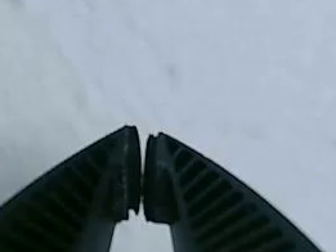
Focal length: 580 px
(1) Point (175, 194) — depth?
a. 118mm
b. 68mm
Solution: a
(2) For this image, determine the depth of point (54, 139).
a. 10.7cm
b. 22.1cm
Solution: b
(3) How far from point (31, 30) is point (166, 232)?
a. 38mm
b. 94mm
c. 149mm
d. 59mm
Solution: b
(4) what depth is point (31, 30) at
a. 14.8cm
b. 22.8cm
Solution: b
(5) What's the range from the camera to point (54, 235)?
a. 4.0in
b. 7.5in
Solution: a
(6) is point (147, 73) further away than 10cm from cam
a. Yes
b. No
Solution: a
